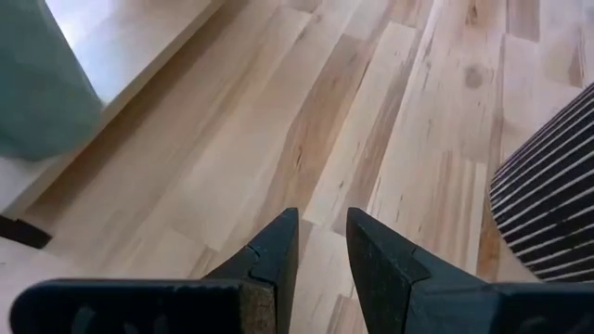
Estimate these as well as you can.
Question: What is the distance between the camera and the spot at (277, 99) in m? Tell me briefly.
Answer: Somewhere near 0.293 m.

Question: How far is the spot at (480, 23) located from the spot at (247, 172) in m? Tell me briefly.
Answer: Looks like 0.351 m.

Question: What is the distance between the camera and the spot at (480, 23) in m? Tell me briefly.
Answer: The depth is 0.374 m.

